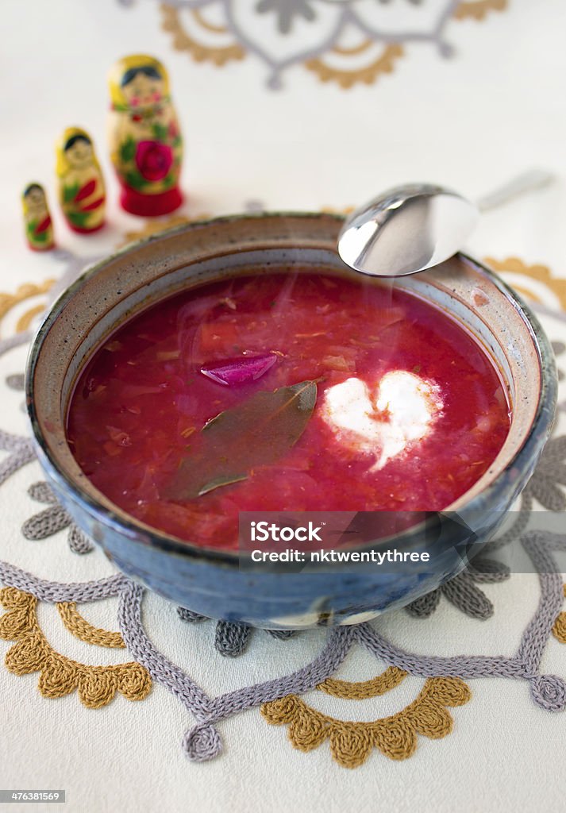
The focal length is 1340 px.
teleop here, will the small matryoshka doll near (144, 136) fit between the pads at 3 inches open?
=> Yes
Actual length of the purple onion slice, please.
=> 0.9 inches
Guess how far the small matryoshka doll near (144, 136) is from the lens.
=> 23.0 inches
From end to end, how long is the small matryoshka doll near (144, 136)?
=> 2.8 inches
